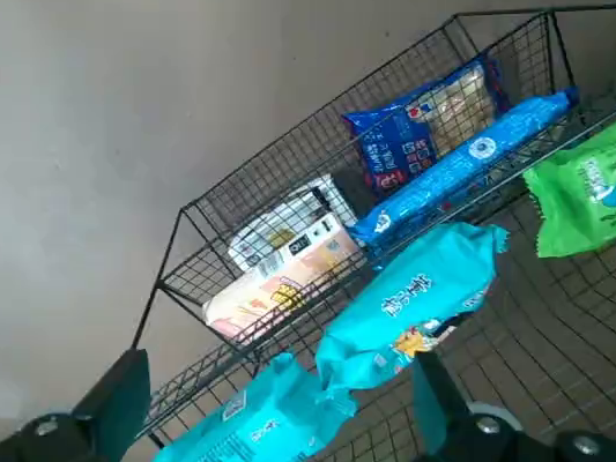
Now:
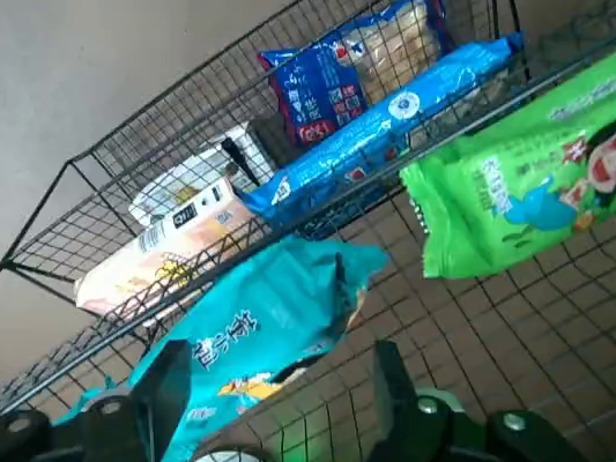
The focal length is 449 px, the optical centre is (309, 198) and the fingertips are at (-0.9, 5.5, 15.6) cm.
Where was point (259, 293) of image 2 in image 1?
[428, 262]
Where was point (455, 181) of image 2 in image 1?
[566, 176]
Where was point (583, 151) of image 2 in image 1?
out of view
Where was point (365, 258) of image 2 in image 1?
[502, 235]
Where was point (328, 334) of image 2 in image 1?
[482, 290]
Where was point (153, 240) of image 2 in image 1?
[272, 266]
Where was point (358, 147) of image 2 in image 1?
[446, 183]
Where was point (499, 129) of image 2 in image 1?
[590, 143]
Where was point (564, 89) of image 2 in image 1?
out of view
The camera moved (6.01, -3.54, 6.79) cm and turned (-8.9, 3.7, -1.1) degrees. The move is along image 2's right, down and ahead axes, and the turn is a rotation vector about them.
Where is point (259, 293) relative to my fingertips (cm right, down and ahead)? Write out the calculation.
Same point in image 1: (428, 262)
Lens distortion: small
With the camera's turn undone = (428, 262) rotated by (8.9, -3.7, 1.1) degrees = (396, 193)
Parallax in x = 396 - 259 = 137 px
Pixels from centre = 396 - 309 = 87 px
Depth = (focal length * move right - pixels from centre * move ahead) / parallax = (449 * 6.01 - 87 * 6.79) / 137 = (2698.49 - 590.73) / 137 = 2107.76 / 137 = 15.4 cm
Right of the camera = (x - centre x) * depth / focal length = (259 - 309) * 15.4 / 449 = -1.7 cm
Down from the camera = (y - centre y) * depth / focal length = (293 - 198) * 15.4 / 449 = 3.3 cm
From the fingertips = (right, down, depth) - fingertips = (-1.7, 3.3, 15.4) - (-0.9, 5.5, 15.6) = (-0.8, -2.2, -0.2) cm
Between the fingers? no
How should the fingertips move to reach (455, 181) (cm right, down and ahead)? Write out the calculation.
Same point in image 1: (566, 176)
Lens distortion: small
With the camera's turn undone = (566, 176) rotated by (8.9, -3.7, 1.1) degrees = (534, 112)
Parallax in x = 534 - 455 = 79 px
Pixels from centre = 534 - 309 = 225 px
Depth = (focal length * move right - pixels from centre * move ahead) / parallax = (449 * 6.01 - 225 * 6.79) / 79 = (2698.49 - 1527.75) / 79 = 1170.74 / 79 = 14.8 cm
Right of the camera = (x - centre x) * depth / focal length = (455 - 309) * 14.8 / 449 = 4.8 cm
Down from the camera = (y - centre y) * depth / focal length = (181 - 198) * 14.8 / 449 = -0.6 cm
From the fingertips = (right, down, depth) - fingertips = (4.8, -0.6, 14.8) - (-0.9, 5.5, 15.6) = (5.7, -6.1, -0.8) cm
Between the fingers? no
